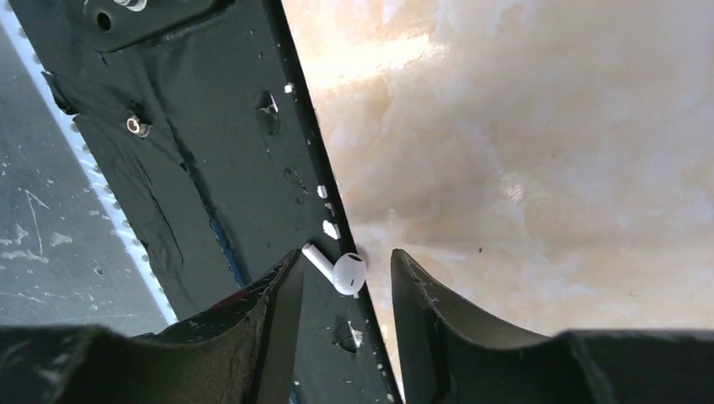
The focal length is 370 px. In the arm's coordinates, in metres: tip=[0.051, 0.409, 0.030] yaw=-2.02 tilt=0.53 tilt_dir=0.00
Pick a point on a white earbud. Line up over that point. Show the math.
White earbud: pixel (345, 273)
Where the gripper would land: (357, 236)
Offset right in the picture ≈ -0.003 m
Offset up in the picture ≈ -0.016 m
Picture right, in the arm's axes = (cos(yaw), sin(yaw)) = (cos(-2.02), sin(-2.02)) = (-0.434, -0.901)
Picture up, in the arm's axes = (-sin(yaw), cos(yaw)) = (0.901, -0.434)
Move = offset right × picture right + offset up × picture up = -0.003 × (-0.434, -0.901) + (-0.016) × (0.901, -0.434) = (-0.013, 0.010) m
Goal = tip + move = (0.051, 0.409) + (-0.013, 0.010) = (0.038, 0.419) m
Length of the move = √((-0.013)² + 0.010²) = 0.016 m
Lined up to begin with (within 0.02 m)? 0.016 < 0.02, so yes
